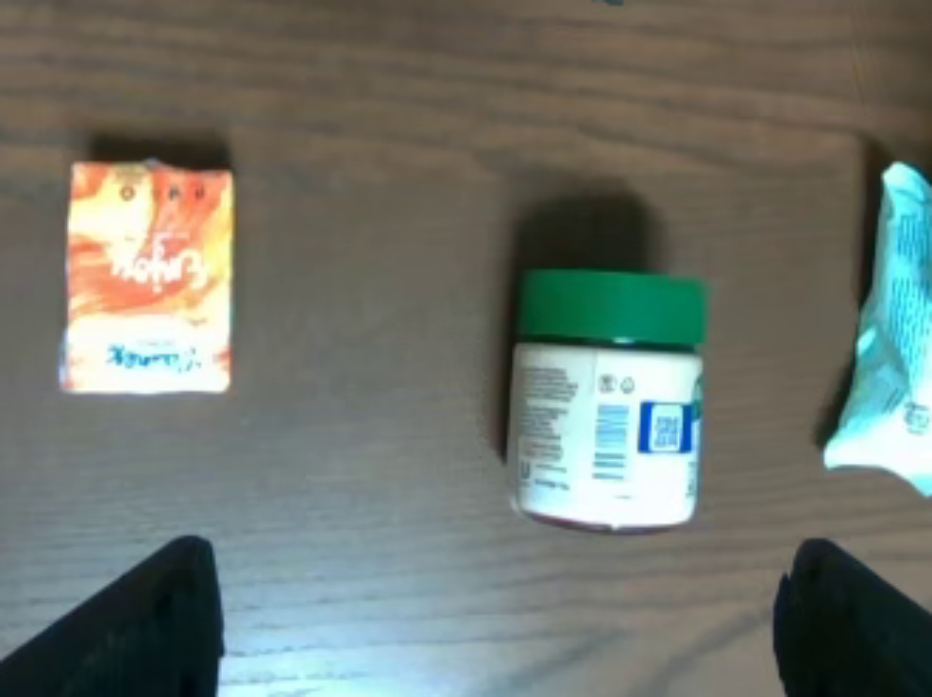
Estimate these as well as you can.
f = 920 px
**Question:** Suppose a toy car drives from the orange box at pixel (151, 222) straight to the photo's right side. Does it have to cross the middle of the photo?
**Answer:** yes

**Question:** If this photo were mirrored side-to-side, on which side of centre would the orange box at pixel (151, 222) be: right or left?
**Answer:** right

